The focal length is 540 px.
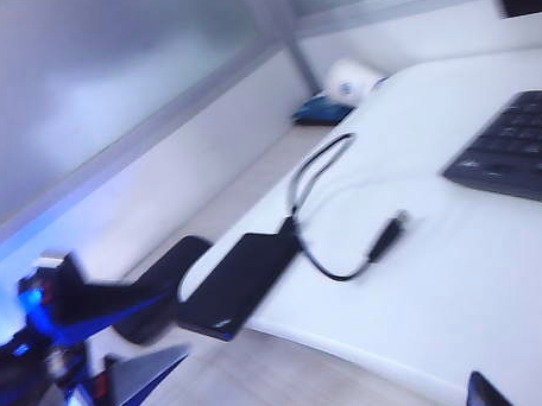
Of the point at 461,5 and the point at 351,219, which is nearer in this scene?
the point at 351,219

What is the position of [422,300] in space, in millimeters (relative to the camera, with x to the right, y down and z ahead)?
(111, 72, 395)

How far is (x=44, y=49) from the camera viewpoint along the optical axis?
2.382 ft

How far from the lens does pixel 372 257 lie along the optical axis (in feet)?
1.495

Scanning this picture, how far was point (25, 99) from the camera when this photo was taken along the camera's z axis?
71.9cm

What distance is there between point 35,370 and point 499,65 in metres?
0.571

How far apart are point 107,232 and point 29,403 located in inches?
28.40

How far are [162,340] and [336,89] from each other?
0.442 m

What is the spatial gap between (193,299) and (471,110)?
355 mm

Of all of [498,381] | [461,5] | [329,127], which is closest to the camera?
[498,381]

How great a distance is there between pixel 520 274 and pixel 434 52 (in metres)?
0.459

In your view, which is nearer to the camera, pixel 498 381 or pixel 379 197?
pixel 498 381

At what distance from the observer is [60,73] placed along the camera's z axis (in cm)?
74.0

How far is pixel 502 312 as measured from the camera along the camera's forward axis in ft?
1.145

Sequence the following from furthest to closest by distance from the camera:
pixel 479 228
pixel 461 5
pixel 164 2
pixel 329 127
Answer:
pixel 329 127
pixel 164 2
pixel 461 5
pixel 479 228

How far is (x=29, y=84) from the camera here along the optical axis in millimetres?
720

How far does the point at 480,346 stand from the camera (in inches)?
13.34

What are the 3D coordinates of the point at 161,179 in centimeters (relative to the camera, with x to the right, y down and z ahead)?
(-16.3, -3.5, 82.5)

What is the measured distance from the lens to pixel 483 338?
34.2cm

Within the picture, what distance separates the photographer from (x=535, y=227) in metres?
0.392

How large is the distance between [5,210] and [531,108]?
2.072 ft

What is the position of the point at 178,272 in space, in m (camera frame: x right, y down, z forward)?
(-0.111, 0.084, 0.676)

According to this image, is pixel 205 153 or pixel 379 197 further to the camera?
pixel 205 153
